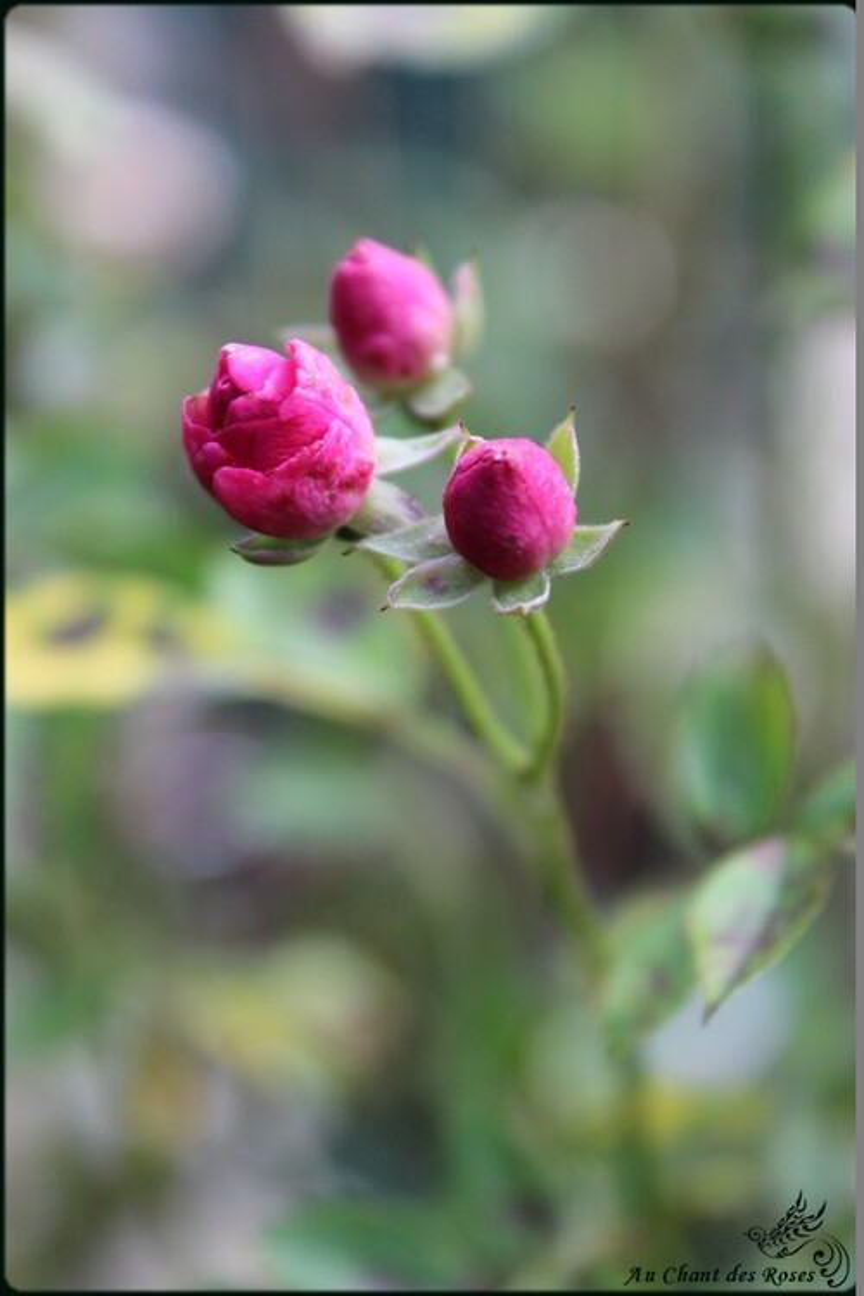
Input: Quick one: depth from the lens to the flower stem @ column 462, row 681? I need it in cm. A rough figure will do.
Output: 31 cm
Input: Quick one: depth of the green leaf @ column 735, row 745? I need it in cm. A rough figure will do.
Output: 35 cm
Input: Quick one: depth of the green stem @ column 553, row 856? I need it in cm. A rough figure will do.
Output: 34 cm
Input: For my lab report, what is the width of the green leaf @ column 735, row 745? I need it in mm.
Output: 17 mm
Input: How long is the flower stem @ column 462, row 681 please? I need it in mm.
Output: 34 mm
